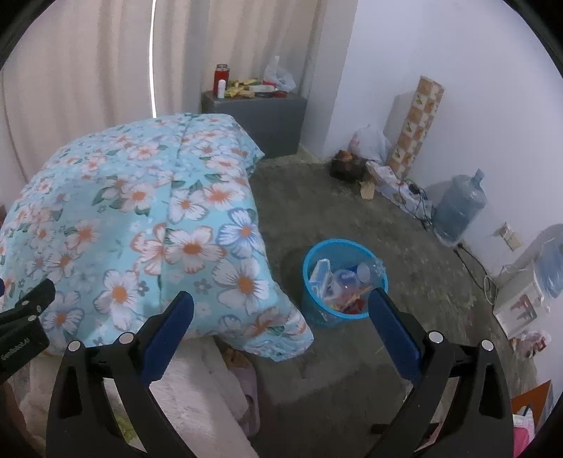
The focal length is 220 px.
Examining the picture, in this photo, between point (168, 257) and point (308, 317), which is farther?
point (308, 317)

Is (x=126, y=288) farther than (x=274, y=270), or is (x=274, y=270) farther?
(x=274, y=270)

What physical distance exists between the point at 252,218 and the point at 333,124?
119.4 cm

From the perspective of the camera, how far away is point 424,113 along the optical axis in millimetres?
928

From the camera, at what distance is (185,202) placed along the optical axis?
0.940 feet

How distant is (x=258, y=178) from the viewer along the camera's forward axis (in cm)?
118.1

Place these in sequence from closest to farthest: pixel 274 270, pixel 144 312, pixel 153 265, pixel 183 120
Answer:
1. pixel 144 312
2. pixel 153 265
3. pixel 183 120
4. pixel 274 270

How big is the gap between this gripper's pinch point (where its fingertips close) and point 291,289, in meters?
0.66

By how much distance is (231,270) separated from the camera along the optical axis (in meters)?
0.23

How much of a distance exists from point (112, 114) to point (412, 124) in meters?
1.77

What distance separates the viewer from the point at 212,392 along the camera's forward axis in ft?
0.66

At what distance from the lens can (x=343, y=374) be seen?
57.2cm

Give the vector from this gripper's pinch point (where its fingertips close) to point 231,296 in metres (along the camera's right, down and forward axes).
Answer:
(-0.050, 0.028, 0.080)

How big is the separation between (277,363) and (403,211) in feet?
3.57

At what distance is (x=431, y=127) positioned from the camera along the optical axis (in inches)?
41.44

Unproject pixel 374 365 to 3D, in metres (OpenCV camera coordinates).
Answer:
(0.327, 0.457, 0.592)

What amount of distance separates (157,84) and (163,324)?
4.190ft

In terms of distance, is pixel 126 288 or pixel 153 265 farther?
pixel 153 265

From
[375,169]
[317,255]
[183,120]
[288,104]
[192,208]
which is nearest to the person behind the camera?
[192,208]

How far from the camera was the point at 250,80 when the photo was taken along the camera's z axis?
1046 millimetres

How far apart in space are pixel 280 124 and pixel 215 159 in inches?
37.12

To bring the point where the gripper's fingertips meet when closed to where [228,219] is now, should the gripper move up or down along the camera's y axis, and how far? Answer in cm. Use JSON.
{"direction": "up", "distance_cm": 5.4}

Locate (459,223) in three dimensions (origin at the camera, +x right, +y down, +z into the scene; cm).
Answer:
(104.0, -5.3, 93.8)

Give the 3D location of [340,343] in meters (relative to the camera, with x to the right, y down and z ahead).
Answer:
(0.205, 0.372, 0.646)

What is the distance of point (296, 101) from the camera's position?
1.09m

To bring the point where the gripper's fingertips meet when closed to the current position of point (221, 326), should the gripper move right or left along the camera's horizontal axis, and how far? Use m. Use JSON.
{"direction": "left", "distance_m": 0.057}

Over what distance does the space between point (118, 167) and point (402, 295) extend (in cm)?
102.5
